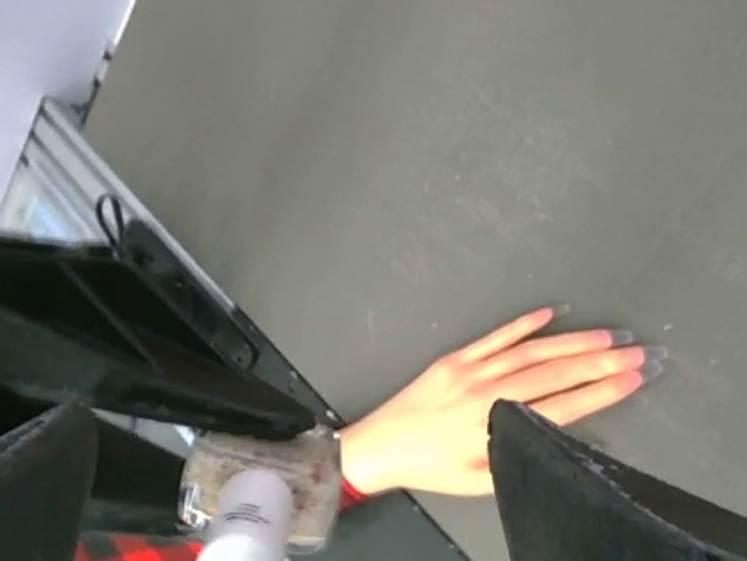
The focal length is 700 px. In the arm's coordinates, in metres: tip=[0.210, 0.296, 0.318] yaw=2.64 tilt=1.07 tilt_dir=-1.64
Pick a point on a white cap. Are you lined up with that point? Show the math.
White cap: pixel (244, 552)
Going straight down, the gripper lands at: (625, 380)
Gap right in the image ≈ 0.008 m, after correcting for the viewing angle (in raw pixels, the point is left of the landing spot)
Gap up in the image ≈ -0.022 m
Image right, in the arm's axes = (cos(yaw), sin(yaw)) = (cos(2.64), sin(2.64)) = (-0.877, 0.481)
Image up, in the arm's axes = (-sin(yaw), cos(yaw)) = (-0.481, -0.877)
Move = gap right × image right + gap up × image up = 0.008 × (-0.877, 0.481) + (-0.022) × (-0.481, -0.877) = (0.004, 0.023) m
New position = tip + move = (0.210, 0.296) + (0.004, 0.023) = (0.214, 0.319) m
Distance to move = √(0.004² + 0.023²) = 0.023 m
Lined up (within 0.02 m)? 0.023 ≥ 0.02, so no
